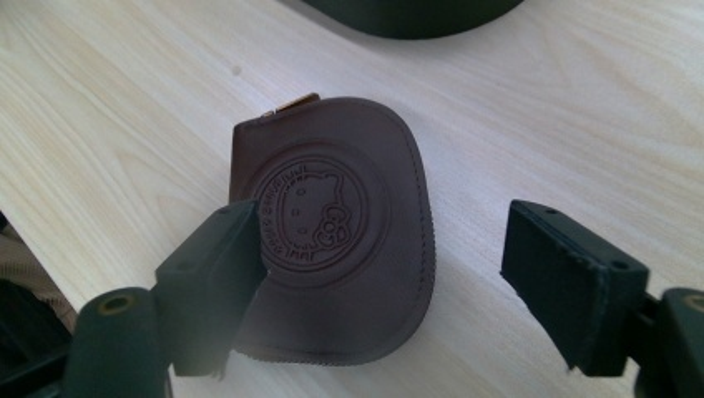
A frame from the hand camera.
Measured in 3D, the distance from the spot at (x=304, y=342) to the spot at (x=32, y=236) is 0.181 m.
The camera is separated from the spot at (x=166, y=97) by 0.209 m.
The distance between the lens and the spot at (x=683, y=156) is 0.145 m.
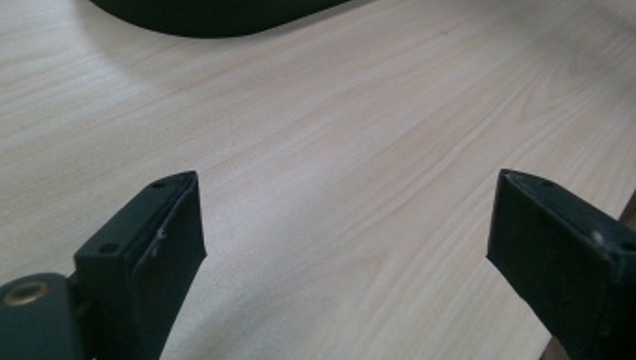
Measured in 3D, the distance from the spot at (x=438, y=281) to the spot at (x=277, y=342) is 0.072 m.
The camera is separated from the spot at (x=141, y=32) by 0.206 m.
The distance between the lens and the spot at (x=50, y=119) is 0.166 m.
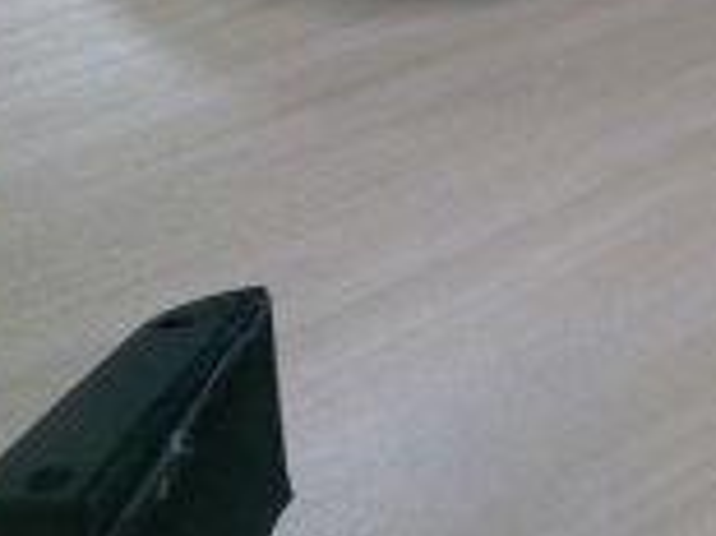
Measured in 3D, the distance from the spot at (x=20, y=251) to the spot at (x=501, y=76) is 0.103 m.
The camera is separated from the spot at (x=20, y=251) by 0.180 m.
The distance between the lens and the spot at (x=168, y=344) is 0.090 m.
